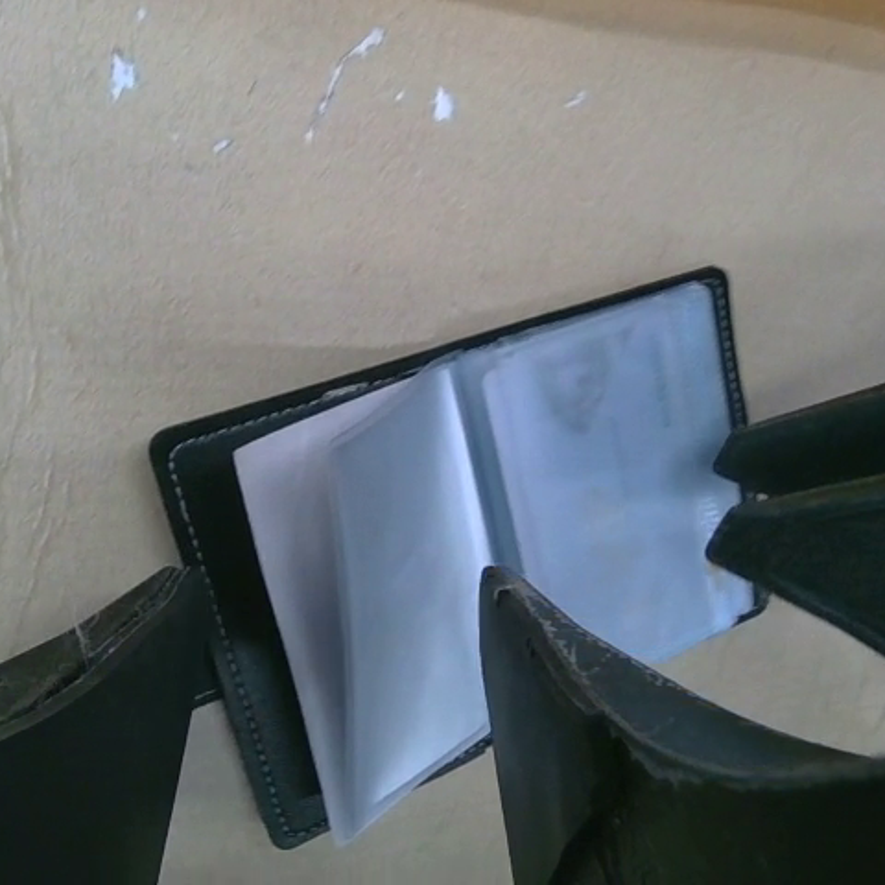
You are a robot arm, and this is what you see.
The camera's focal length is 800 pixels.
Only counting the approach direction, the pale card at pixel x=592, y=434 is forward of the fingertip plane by 0.054 meters.
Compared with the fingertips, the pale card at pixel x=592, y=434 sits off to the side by 0.060 meters to the right.
